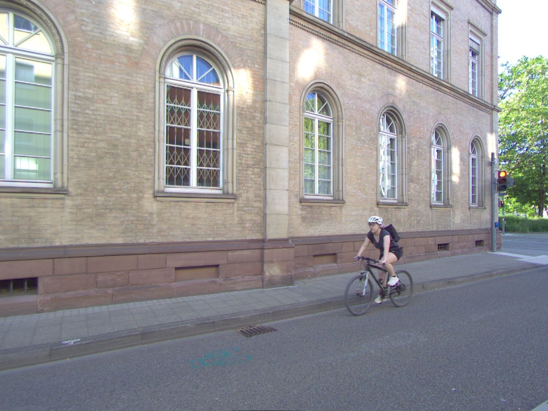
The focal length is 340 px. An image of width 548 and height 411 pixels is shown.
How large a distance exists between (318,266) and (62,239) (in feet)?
17.3

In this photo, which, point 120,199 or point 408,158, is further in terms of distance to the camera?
point 408,158

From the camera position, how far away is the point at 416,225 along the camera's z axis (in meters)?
11.2

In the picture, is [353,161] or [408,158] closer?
[353,161]

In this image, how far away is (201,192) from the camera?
627 centimetres

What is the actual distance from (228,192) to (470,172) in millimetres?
12414

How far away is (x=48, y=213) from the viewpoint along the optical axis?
5146 millimetres

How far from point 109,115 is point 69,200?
4.91 feet

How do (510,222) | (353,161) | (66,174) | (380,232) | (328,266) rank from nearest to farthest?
1. (66,174)
2. (380,232)
3. (328,266)
4. (353,161)
5. (510,222)

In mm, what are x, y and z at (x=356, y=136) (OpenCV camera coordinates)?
(2230, -1807, 9229)

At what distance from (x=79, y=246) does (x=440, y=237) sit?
1115 cm

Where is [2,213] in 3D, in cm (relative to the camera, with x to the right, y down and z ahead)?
(-396, 11, 485)

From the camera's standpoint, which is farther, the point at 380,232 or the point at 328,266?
the point at 328,266

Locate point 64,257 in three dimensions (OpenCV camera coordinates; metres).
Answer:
(-3.25, 0.77, 5.17)

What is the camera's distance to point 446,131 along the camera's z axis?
12.5m

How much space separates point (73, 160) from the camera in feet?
17.5

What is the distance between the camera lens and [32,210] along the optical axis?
502 cm

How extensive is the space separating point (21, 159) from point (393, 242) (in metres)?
6.47

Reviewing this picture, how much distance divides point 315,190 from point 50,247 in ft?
18.8

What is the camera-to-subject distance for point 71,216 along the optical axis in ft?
17.4

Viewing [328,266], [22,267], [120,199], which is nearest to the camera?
[22,267]

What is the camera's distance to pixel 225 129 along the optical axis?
6.61 metres

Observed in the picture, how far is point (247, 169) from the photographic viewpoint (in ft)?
22.5
